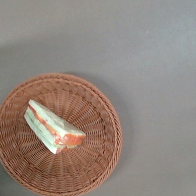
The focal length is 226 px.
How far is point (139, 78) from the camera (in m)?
0.529
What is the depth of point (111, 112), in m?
0.496
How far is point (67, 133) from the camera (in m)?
0.442
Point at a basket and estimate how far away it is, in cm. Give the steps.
Pixel: (75, 184)
Edges: (29, 79), (86, 192)
Size in the image = sqrt((86 - 29)^2 + (192 - 79)^2) = 127 px
Real size: about 28.8 cm
Distance = focal length * real size / size in the image = 226 * 28.8 / 127 = 51.3 cm
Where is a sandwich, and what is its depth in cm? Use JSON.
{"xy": [53, 126], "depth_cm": 45.2}
